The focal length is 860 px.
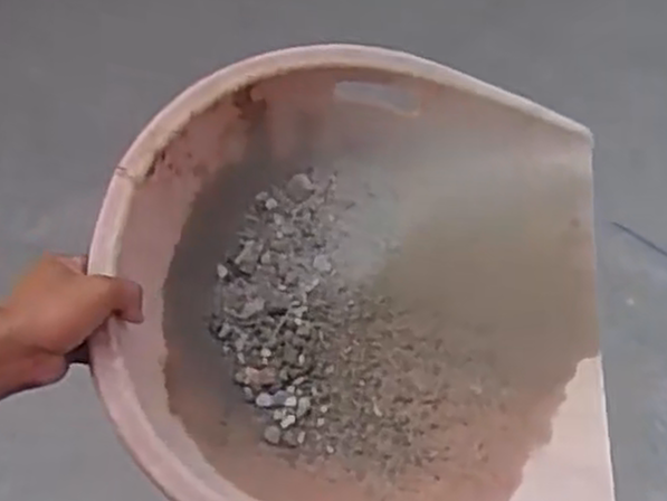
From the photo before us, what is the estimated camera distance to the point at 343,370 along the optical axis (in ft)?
2.54

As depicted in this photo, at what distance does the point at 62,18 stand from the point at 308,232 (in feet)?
4.88

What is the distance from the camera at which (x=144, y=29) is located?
202.5 cm

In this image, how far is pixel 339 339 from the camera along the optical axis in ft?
2.58

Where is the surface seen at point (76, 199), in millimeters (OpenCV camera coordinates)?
(-516, -103, 1744)

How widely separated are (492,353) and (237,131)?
29.8cm

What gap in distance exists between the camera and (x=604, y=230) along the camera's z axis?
5.492ft

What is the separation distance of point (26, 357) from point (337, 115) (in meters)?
0.36

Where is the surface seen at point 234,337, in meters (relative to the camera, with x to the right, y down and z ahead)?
(-0.090, 0.078, 0.785)

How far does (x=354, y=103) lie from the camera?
2.602ft

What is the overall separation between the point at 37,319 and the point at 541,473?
1.326ft

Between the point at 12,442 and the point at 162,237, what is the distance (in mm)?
797

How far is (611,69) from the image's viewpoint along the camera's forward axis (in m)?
1.98

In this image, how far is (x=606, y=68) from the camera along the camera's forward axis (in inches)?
78.16

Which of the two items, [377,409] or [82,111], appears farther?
[82,111]

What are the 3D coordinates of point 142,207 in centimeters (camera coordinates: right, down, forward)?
(-15.0, -3.4, 68.3)

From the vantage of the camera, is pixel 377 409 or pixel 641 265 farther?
pixel 641 265

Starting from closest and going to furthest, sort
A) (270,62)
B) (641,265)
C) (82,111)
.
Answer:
(270,62)
(641,265)
(82,111)

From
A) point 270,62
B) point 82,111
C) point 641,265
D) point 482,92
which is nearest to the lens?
point 270,62

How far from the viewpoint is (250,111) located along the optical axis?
759mm

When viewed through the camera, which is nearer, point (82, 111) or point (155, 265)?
point (155, 265)

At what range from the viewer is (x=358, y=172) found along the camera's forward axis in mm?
819

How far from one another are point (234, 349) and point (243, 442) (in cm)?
8.8
